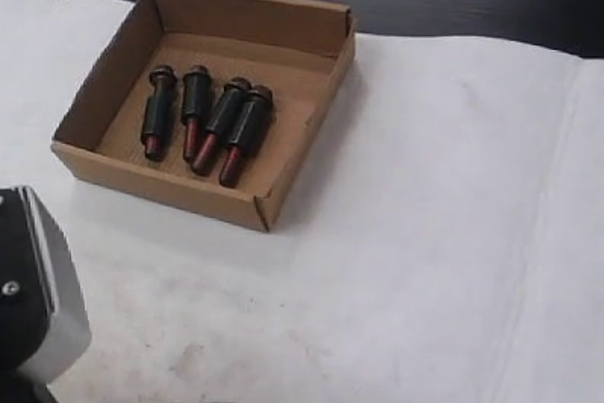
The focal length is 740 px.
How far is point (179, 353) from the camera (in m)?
0.431
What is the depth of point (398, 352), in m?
0.400
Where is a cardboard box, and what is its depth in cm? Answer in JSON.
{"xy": [314, 31], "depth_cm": 50.0}
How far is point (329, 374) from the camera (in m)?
0.402
